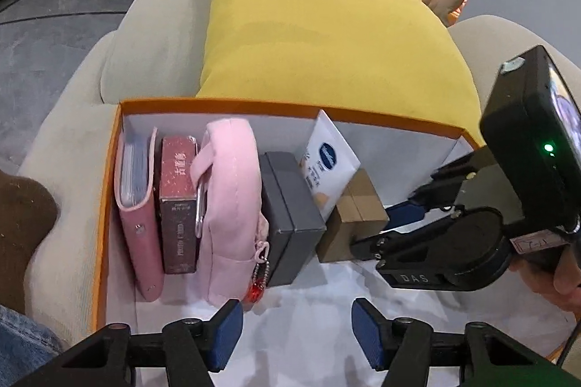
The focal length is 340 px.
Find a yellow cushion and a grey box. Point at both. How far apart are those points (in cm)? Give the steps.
Yellow cushion: at (308, 27), depth ≈ 38.2 cm
Grey box: at (293, 215), depth ≈ 21.4 cm
Difference in the image plane ≈ 25.5 cm
Depth difference = 38.2 − 21.4 = 16.8 cm
Straight-line distance = √(difference in the image plane² + depth difference²) = √(25.5² + 16.8²) = 30.5 cm
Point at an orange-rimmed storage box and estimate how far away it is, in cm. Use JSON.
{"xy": [298, 347], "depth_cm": 24.6}
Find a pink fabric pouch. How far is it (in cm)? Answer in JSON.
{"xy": [233, 244], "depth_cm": 19.6}
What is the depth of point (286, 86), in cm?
35.0
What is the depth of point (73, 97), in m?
0.372
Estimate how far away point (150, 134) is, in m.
0.210
